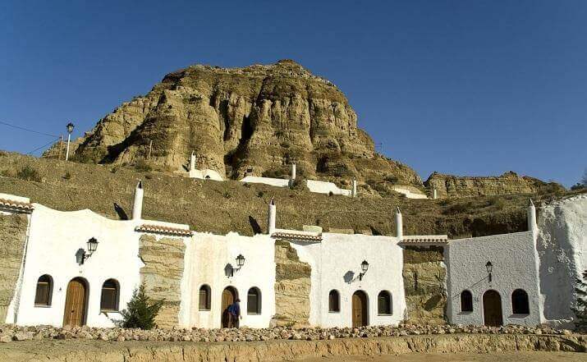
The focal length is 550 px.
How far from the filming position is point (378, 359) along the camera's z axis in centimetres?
1573

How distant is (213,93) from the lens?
73562mm

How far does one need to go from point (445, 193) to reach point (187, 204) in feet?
178

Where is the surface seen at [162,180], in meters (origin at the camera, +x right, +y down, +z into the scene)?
(-6.25, -0.04, 26.30)

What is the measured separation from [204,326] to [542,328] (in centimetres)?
1278

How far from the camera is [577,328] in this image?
67.7 ft

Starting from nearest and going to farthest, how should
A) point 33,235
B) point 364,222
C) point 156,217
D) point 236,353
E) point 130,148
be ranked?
point 236,353 → point 33,235 → point 156,217 → point 364,222 → point 130,148

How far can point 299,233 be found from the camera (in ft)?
75.9

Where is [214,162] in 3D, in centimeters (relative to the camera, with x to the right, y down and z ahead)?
(-856, -205, 5966)

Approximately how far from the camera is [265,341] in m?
15.1

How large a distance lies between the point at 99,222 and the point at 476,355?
43.2 feet

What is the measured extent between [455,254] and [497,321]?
328cm

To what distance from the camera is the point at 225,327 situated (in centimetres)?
2086

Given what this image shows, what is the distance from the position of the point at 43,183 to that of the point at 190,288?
783 centimetres

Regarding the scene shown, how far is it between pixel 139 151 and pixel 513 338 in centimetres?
4547

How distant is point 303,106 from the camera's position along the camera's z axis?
7206 cm

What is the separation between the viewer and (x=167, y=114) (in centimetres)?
6081

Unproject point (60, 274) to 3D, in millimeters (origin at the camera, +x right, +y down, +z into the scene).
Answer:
(-7495, 3009, 17656)

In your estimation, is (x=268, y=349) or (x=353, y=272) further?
(x=353, y=272)

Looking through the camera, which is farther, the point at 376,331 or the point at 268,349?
the point at 376,331

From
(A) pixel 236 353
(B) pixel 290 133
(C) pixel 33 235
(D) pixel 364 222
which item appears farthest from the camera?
(B) pixel 290 133

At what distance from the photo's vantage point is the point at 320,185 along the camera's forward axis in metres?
47.5

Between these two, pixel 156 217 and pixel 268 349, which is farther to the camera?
pixel 156 217
